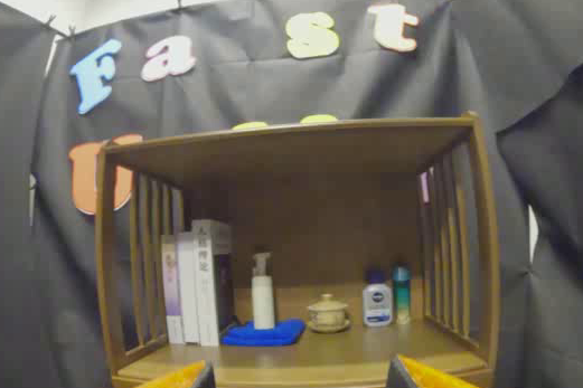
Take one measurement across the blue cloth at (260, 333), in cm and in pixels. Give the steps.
Physical size ≈ 15.2 cm
Edge pixels: (222, 336), (302, 331)
Apparent size = sqrt((302 - 222)^2 + (336 - 331)^2) = 80 px
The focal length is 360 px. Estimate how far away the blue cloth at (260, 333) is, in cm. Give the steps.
Distance from the camera = focal length * physical size / apparent size = 360 * 15.2 / 80 = 68.4 cm
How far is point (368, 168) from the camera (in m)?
0.697
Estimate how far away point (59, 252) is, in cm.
107.1
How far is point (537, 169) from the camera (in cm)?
88.8
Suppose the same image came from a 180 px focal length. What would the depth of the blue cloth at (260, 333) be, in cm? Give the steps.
Distance from the camera = focal length * physical size / apparent size = 180 * 15.2 / 80 = 34.2 cm
